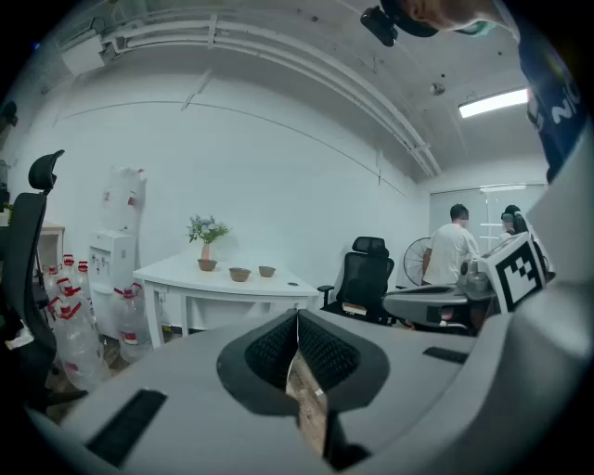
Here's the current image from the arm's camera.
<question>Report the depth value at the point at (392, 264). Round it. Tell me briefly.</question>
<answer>I'd estimate 1.2 m.</answer>
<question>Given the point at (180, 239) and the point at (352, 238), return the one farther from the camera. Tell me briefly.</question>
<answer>The farther one is the point at (352, 238).</answer>
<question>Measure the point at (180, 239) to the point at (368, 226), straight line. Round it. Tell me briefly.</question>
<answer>Approximately 2.0 m.</answer>
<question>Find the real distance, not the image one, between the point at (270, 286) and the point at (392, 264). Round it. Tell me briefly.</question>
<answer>I get 1.2 m.</answer>
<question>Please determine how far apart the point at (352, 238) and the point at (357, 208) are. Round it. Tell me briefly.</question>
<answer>Close to 0.4 m.</answer>
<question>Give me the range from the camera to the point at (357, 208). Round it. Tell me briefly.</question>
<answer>1.6 m, roughly.</answer>
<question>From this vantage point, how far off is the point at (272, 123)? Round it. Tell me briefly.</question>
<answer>About 1.2 m.</answer>
